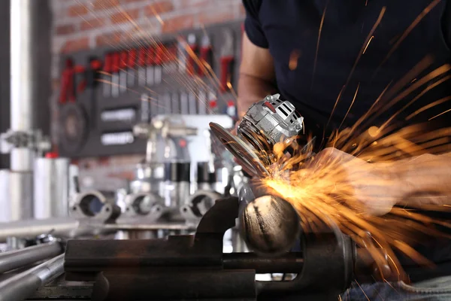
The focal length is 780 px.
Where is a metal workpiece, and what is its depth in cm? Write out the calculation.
Location: (51, 187)
Endpoints: (49, 217), (52, 158)
Apparent size = √((52 − 49)² + (217 − 158)²) = 59 px
Actual size ≈ 15.3 cm
Depth = focal length × actual size ÷ apparent size = 780 × 15.3 ÷ 59 = 202.3 cm
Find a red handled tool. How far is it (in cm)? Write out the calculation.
Location: (226, 60)
Endpoints: (224, 92), (228, 30)
Apparent size = √((228 − 224)² + (92 − 30)²) = 62 px
Actual size ≈ 22.0 cm
Depth = focal length × actual size ÷ apparent size = 780 × 22.0 ÷ 62 = 276.8 cm
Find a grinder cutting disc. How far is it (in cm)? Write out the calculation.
Location: (240, 151)
Endpoints: (210, 123), (265, 175)
Apparent size = √((265 − 210)² + (175 − 123)²) = 76 px
Actual size ≈ 11.5 cm
Depth = focal length × actual size ÷ apparent size = 780 × 11.5 ÷ 76 = 118.0 cm
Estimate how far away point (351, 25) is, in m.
1.498
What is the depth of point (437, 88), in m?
1.450
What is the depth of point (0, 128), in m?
2.799
